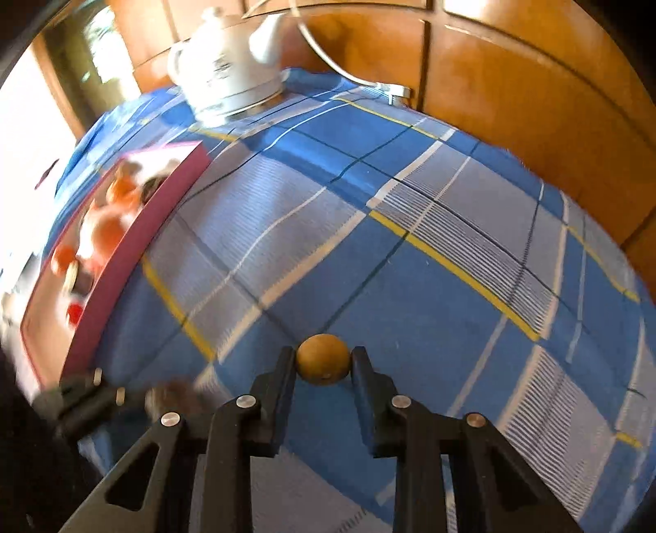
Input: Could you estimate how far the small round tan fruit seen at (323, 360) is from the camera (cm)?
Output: 10.6 centimeters
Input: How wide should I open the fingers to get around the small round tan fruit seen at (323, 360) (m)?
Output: 0.025 meters
